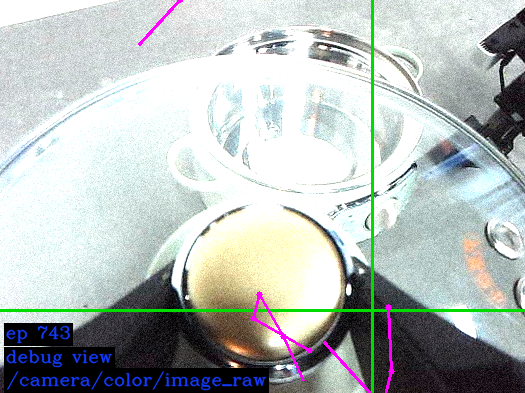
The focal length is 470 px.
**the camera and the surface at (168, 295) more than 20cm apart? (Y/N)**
N

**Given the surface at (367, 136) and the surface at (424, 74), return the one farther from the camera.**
the surface at (424, 74)

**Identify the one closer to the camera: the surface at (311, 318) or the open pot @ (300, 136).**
the surface at (311, 318)

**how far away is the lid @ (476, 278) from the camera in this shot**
approx. 50.2cm

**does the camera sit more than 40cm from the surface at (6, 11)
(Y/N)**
Y

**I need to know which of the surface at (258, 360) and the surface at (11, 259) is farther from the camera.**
the surface at (11, 259)

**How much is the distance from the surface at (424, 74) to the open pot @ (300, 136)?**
approx. 32.7cm

